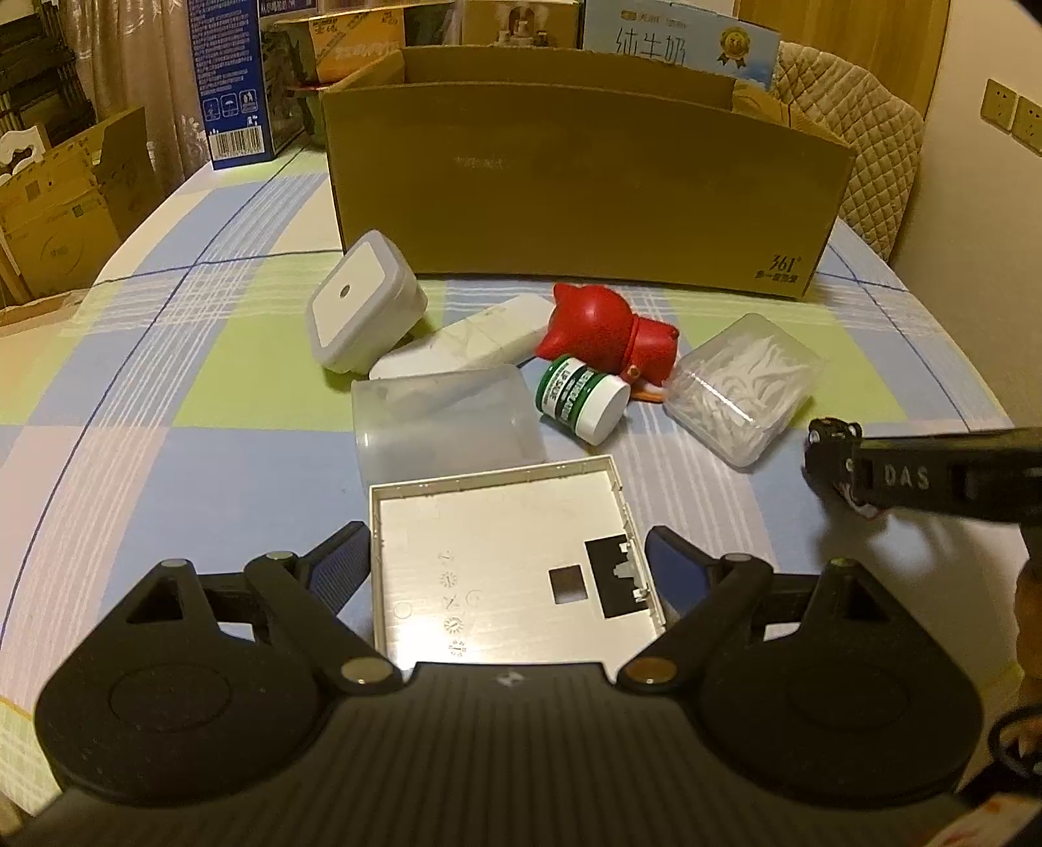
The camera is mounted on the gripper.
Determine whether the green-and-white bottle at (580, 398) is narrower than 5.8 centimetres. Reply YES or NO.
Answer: YES
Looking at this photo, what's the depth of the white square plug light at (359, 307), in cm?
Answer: around 21.7 centimetres
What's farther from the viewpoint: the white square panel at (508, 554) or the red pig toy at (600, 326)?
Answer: the red pig toy
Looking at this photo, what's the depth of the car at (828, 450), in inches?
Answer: around 7.3 inches
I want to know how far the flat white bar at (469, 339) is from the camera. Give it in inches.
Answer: around 9.5 inches
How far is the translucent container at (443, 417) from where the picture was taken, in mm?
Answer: around 194 millimetres
